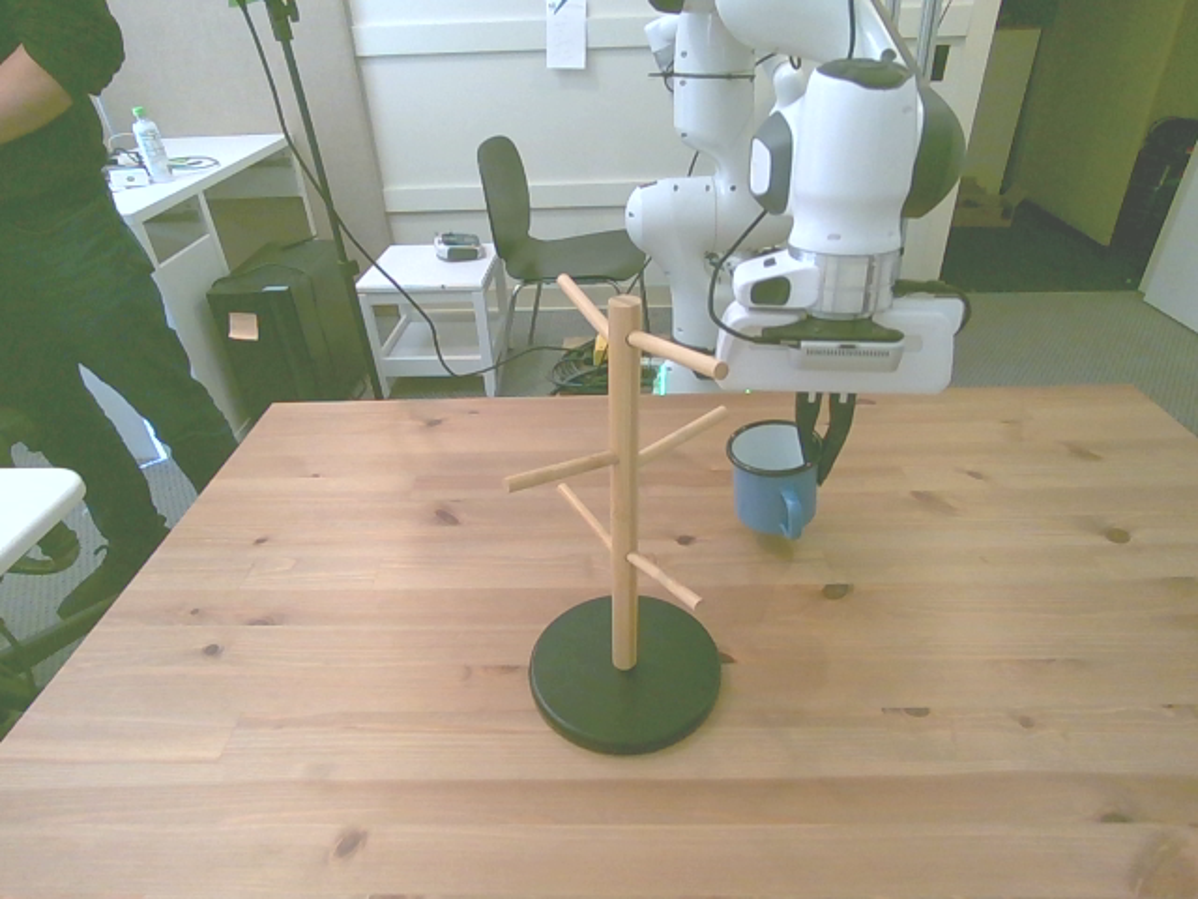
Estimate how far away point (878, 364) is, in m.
0.624
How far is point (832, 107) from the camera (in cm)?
52.6
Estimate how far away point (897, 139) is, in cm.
52.5
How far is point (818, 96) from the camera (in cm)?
53.6
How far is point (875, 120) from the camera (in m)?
0.517
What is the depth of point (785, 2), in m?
0.690
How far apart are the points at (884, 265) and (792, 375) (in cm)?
11.8
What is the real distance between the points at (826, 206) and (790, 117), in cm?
10.0
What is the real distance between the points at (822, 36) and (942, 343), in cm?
33.1
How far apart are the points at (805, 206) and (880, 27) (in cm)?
24.8
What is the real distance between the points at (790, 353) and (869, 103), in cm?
19.8
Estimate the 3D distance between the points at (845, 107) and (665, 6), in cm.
45.9
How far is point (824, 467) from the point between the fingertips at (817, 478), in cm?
2.2
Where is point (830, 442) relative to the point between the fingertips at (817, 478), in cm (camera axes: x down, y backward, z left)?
-3.4, 3.2, -0.3
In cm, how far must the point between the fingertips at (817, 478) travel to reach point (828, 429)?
5.9
